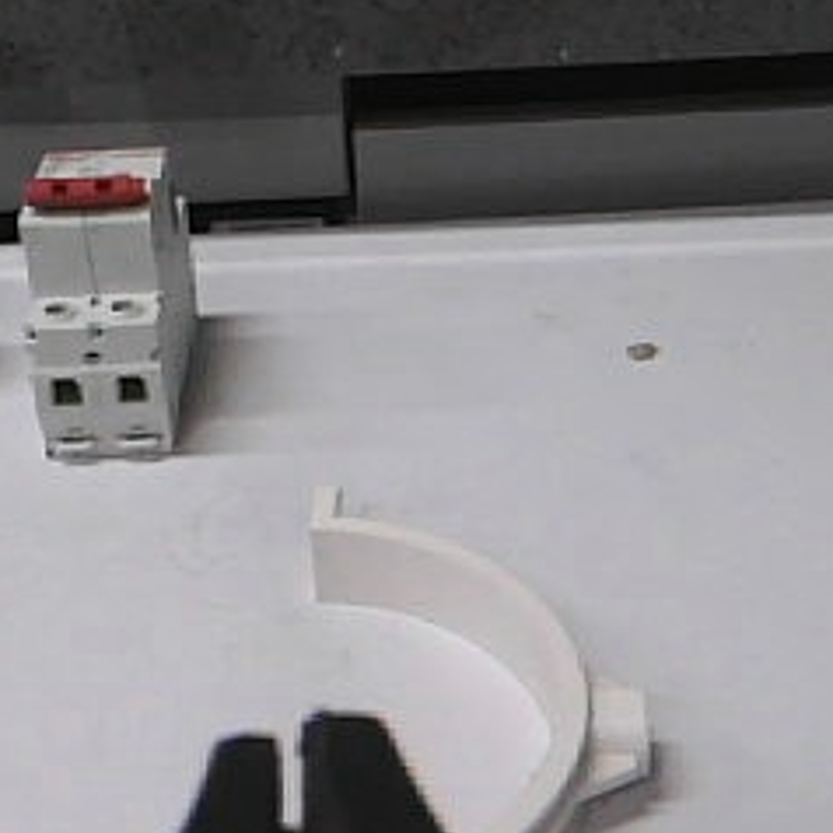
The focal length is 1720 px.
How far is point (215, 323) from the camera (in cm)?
52.9
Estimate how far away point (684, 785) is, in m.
0.349
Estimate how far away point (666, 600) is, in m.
0.400
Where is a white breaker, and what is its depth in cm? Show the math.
Position in the image: (103, 218)
Edge pixels: (104, 151), (115, 455)
Apparent size = √((115 - 104)² + (455 - 151)²) = 304 px
Physical size ≈ 8.3 cm
Depth = focal length × physical size / apparent size = 1720 × 8.3 / 304 = 47.0 cm
